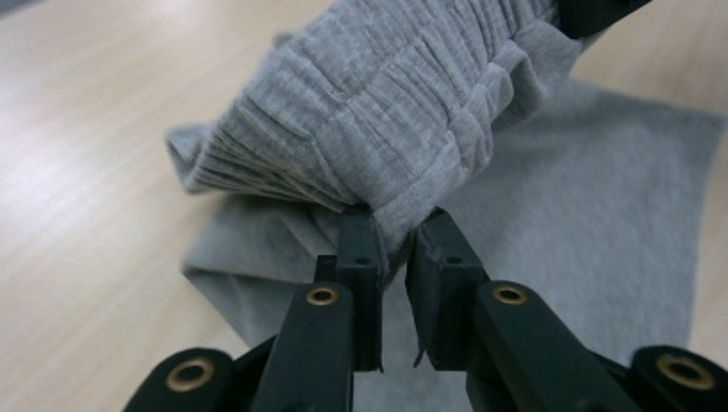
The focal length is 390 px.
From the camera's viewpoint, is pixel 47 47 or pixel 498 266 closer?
pixel 498 266

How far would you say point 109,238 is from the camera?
195mm

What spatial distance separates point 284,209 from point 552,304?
0.127 metres

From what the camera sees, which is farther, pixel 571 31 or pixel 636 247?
pixel 636 247

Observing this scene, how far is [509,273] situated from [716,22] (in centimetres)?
30.6

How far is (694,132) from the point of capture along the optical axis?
23.7 cm

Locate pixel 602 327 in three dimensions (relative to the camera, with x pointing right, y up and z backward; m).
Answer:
(0.103, -0.052, -0.167)

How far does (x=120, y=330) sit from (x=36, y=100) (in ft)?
0.639

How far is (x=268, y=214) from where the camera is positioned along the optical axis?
0.591 ft

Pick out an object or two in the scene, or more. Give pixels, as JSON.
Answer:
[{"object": "gathered elastic waistband", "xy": [384, 107]}]

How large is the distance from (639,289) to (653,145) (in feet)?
0.339

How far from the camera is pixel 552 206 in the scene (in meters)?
0.204

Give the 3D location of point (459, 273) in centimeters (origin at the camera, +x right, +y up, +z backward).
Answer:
(1.8, -1.3, -7.2)

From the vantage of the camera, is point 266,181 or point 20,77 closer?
point 266,181

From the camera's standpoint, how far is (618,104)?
25.3 cm

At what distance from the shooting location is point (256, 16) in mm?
322

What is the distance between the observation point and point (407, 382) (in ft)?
0.504

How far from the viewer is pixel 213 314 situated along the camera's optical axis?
171 millimetres
